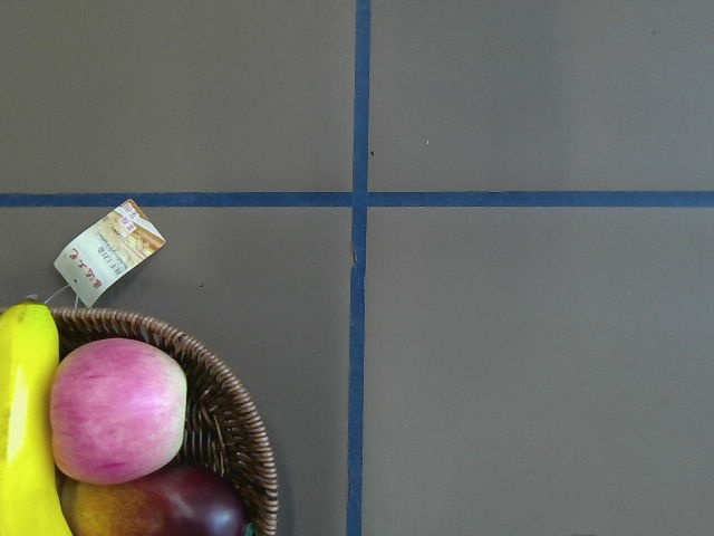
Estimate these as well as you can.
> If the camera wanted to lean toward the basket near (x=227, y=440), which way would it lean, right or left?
left
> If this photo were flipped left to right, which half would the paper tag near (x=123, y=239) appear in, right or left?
right
